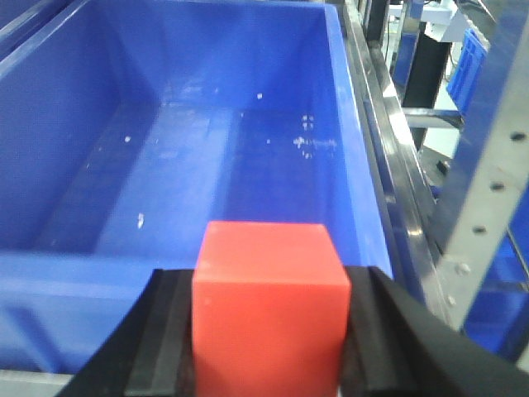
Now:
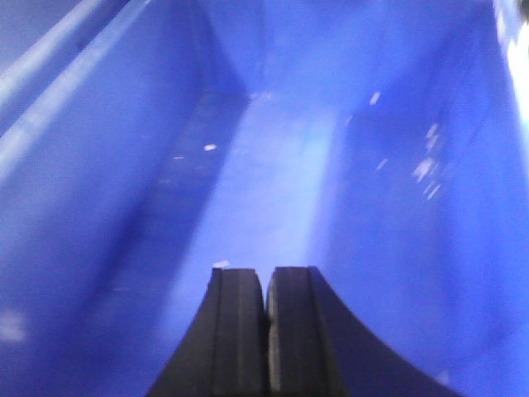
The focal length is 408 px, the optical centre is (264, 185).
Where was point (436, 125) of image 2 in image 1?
[307, 113]
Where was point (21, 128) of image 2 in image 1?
out of view
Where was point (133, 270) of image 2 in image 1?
[64, 229]
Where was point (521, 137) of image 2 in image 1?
[333, 81]
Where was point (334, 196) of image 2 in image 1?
[232, 164]
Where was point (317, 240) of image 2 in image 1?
[220, 194]
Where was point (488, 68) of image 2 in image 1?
[323, 55]
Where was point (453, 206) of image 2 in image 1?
[318, 159]
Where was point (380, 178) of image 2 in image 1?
[267, 150]
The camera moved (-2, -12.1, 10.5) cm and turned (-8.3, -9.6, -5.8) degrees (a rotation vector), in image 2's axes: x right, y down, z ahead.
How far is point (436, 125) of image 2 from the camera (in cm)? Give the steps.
Match in image 1: (307, 113)
Lens distortion: small
Without the rotation = (307, 113) rotated by (8.3, 9.6, 5.8) degrees = (392, 55)
Shift in y = 55 − 125 = -70 px
Pixels from centre = 55 − 185 = -130 px
Depth = (focal length × move down − pixels from centre × move ahead) / shift = (408 × (-12.1) − (-130) × 10.5) / (-70) = (-4936.8 − (-1365)) / (-70) = -3571.8 / (-70) = 51.0 cm
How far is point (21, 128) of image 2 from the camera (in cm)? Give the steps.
Match in image 1: out of view, so can't triangulate
Estimated depth ≈ 27.8 cm
